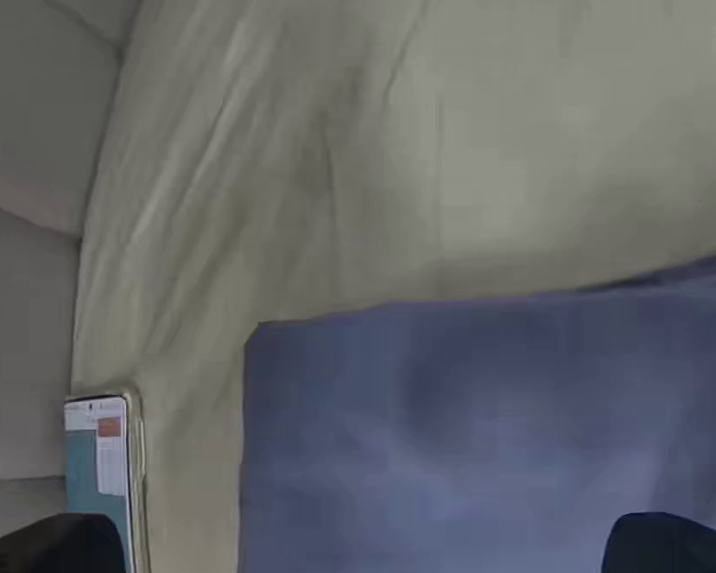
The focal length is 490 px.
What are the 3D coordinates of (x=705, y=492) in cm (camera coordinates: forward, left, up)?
(13.4, -12.1, -7.1)

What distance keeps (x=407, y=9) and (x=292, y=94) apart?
0.256 ft

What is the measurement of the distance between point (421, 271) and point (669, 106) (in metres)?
0.13

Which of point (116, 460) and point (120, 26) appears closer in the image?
point (116, 460)

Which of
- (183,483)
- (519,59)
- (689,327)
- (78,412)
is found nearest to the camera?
(689,327)

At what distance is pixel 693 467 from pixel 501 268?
0.10 metres

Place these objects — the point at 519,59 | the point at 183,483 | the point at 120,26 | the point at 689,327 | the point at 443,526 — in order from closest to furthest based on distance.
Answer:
the point at 689,327 → the point at 443,526 → the point at 519,59 → the point at 183,483 → the point at 120,26

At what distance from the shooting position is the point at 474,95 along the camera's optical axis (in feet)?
0.69

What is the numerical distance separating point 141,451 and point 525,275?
0.22 metres

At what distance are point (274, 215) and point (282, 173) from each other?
0.02m

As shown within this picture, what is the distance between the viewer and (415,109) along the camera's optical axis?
220mm

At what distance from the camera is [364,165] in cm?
22.6

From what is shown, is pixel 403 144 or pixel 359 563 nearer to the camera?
pixel 359 563

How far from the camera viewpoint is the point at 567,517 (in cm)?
15.5

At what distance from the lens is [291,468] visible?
0.20m

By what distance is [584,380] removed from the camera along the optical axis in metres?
0.16

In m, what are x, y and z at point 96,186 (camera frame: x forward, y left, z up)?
(0.323, 0.191, 0.074)

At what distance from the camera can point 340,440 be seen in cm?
19.5

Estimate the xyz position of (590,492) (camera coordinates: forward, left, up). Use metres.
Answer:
(0.153, -0.083, -0.073)

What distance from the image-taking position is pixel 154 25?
34.5 centimetres

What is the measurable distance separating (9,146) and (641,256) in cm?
35.6

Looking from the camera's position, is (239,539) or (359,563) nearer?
(359,563)

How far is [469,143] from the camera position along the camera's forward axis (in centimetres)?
20.6
